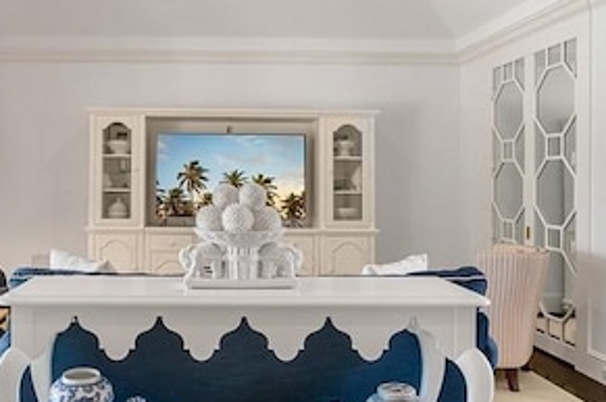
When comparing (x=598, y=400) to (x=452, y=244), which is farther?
(x=452, y=244)

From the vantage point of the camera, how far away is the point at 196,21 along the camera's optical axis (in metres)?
5.95

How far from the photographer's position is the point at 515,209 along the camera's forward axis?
5632mm

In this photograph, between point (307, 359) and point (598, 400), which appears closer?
point (307, 359)

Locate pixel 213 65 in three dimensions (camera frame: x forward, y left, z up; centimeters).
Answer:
(618, 87, 130)

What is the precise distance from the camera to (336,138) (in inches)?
239

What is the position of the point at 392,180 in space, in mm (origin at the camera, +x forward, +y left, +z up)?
(6572, -835, 212)

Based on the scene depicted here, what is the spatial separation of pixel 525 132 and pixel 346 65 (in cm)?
181

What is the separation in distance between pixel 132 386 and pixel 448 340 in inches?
47.7

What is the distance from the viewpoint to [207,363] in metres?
2.57

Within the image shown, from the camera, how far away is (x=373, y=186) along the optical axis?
6.07 meters

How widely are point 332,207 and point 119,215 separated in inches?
75.3

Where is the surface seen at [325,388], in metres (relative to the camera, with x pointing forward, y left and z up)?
(2.67, -0.08, -0.74)

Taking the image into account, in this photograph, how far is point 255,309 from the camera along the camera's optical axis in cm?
229

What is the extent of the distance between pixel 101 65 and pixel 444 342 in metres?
4.72

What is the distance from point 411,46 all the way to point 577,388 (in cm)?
342

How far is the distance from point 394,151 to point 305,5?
1.67 m

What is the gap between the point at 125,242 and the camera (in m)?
5.71

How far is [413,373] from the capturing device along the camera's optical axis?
8.99ft

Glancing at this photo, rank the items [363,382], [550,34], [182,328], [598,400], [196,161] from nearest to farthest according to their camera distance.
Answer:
[182,328] < [363,382] < [598,400] < [550,34] < [196,161]

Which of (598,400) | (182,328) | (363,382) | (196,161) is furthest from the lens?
(196,161)

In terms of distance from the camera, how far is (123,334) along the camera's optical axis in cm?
226

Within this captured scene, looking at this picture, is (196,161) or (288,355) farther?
(196,161)
